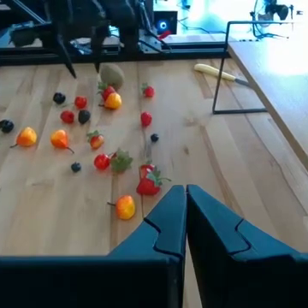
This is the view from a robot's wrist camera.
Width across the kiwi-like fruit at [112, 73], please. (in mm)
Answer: 59
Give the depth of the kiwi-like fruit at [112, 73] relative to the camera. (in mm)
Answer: 609
